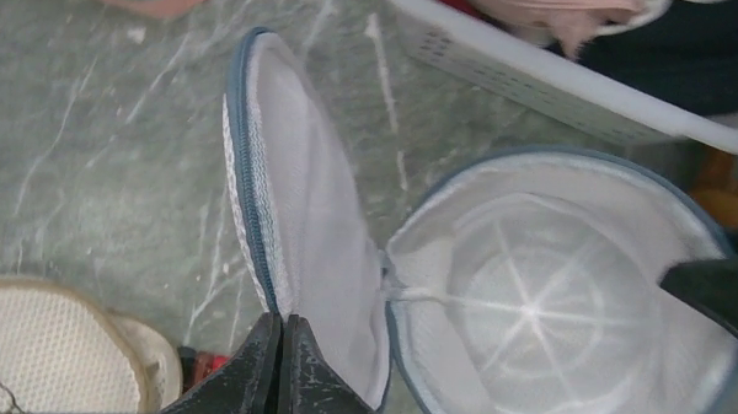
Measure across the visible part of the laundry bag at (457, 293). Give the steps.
True size ≈ 13.6 cm
Endpoints: (418, 402), (510, 150)
Size in pixels = sqrt((510 - 418)^2 + (402 - 150)^2) = 268 px
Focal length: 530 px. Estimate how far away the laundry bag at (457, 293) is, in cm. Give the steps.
Distance = focal length * true size / size in pixels = 530 * 13.6 / 268 = 26.9 cm
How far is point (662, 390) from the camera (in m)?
0.26
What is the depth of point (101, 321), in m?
0.32
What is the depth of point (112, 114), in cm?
38.4
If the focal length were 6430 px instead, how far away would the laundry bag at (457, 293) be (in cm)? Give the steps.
Distance = focal length * true size / size in pixels = 6430 * 13.6 / 268 = 326.3 cm
